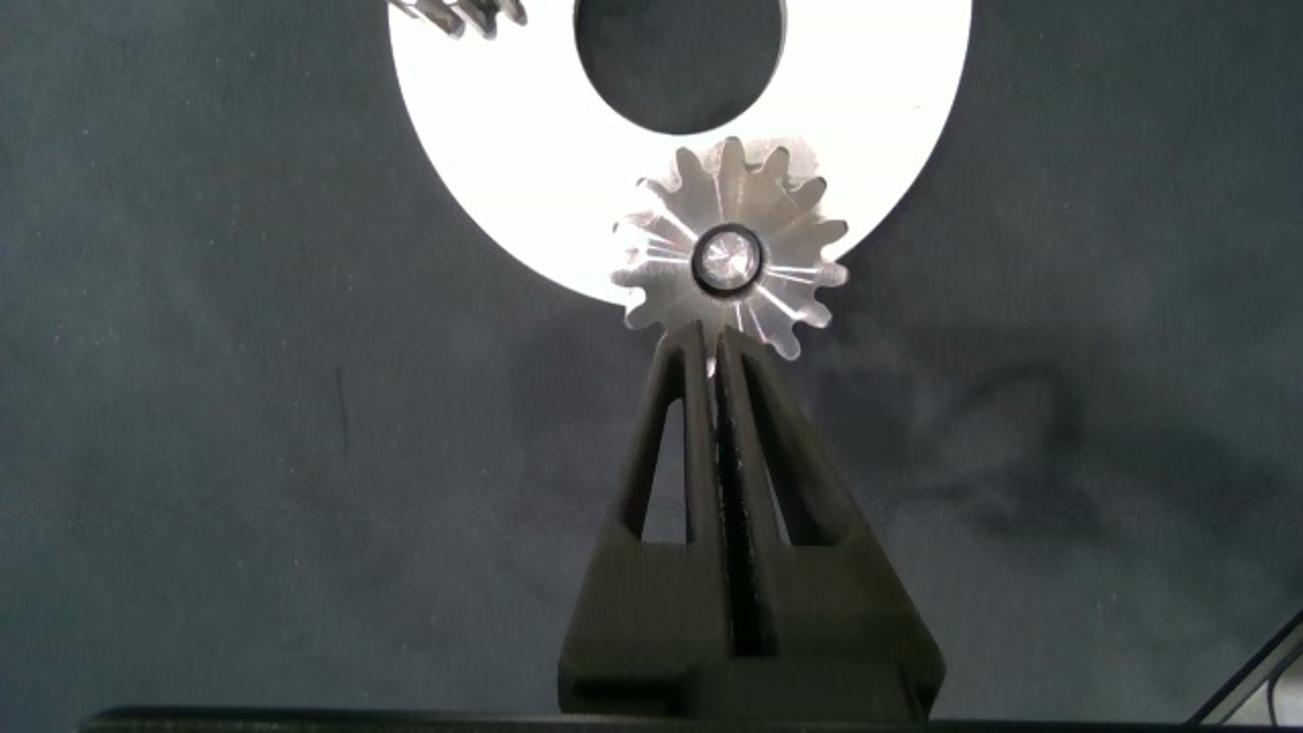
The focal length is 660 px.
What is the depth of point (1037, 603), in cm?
20.8
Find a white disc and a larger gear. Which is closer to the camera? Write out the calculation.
White disc: at (540, 155), depth ≈ 16.4 cm
Larger gear: at (725, 265), depth ≈ 13.1 cm
Compare the depths: 13.1 < 16.4
Closer to the camera: larger gear
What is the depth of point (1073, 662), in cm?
21.4
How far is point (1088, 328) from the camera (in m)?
0.18
